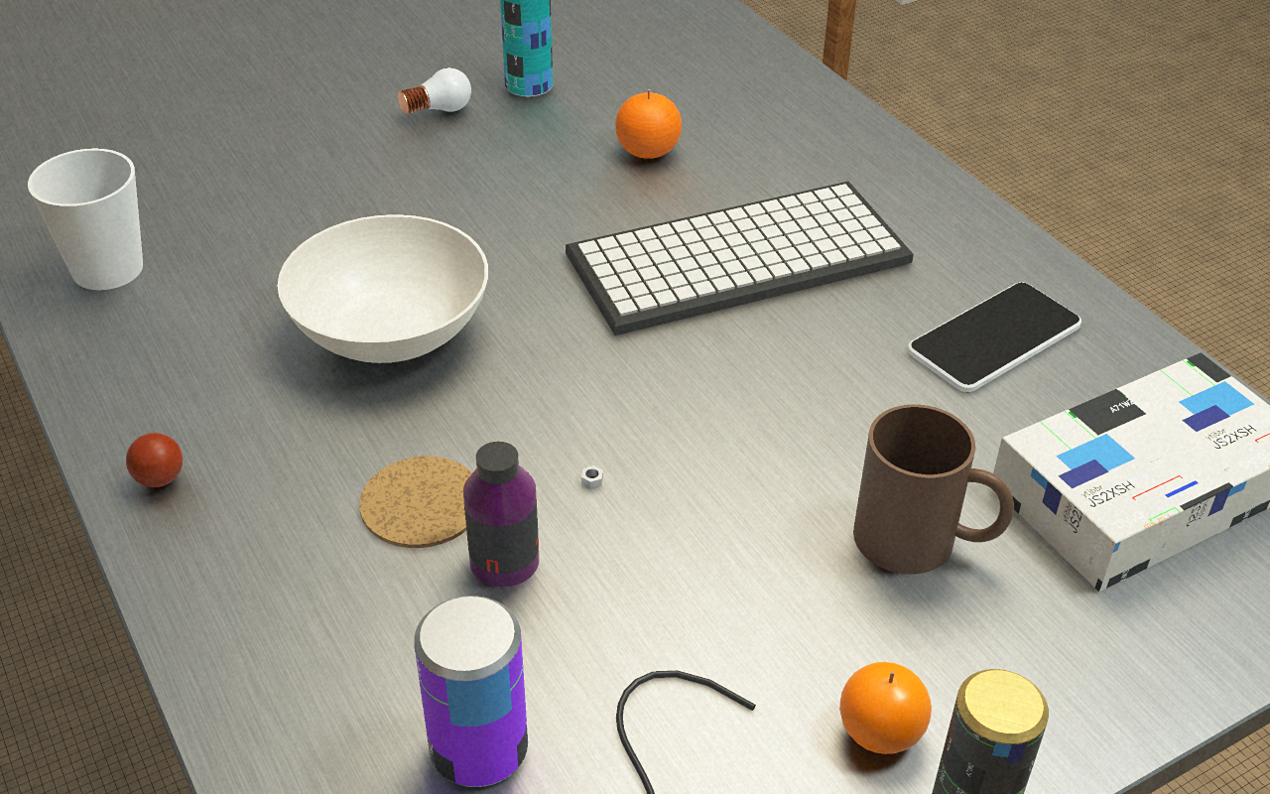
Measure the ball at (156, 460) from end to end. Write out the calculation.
Physical span ≈ 4.1 cm
Edges: (126, 460), (182, 460)
Apparent span = 182 - 126 = 56 px
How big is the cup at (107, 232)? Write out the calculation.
Physical span ≈ 12.6 cm
Edges: (68, 152), (131, 279)
Apparent span = sqrt((131 - 68)^2 + (279 - 152)^2) = 142 px
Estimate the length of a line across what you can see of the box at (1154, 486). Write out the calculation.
Physical span ≈ 13.8 cm
Edges: (1108, 392), (1185, 549)
Apparent span = sqrt((1185 - 1108)^2 + (549 - 392)^2) = 175 px
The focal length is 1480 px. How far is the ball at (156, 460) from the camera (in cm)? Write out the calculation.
Distance from the camera = focal length * physical span / apparent span = 1480 * 4.1 / 56 = 108.4 cm
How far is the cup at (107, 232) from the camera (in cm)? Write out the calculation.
Distance from the camera = focal length * physical span / apparent span = 1480 * 12.6 / 142 = 131.3 cm
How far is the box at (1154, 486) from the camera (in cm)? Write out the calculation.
Distance from the camera = focal length * physical span / apparent span = 1480 * 13.8 / 175 = 116.7 cm
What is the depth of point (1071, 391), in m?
1.269
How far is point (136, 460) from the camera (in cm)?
114.6
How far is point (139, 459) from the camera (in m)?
1.145
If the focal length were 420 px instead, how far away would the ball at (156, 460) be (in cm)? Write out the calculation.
Distance from the camera = focal length * physical span / apparent span = 420 * 4.1 / 56 = 30.7 cm
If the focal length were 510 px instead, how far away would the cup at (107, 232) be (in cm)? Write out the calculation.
Distance from the camera = focal length * physical span / apparent span = 510 * 12.6 / 142 = 45.3 cm
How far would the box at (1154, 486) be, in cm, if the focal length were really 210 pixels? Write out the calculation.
Distance from the camera = focal length * physical span / apparent span = 210 * 13.8 / 175 = 16.6 cm
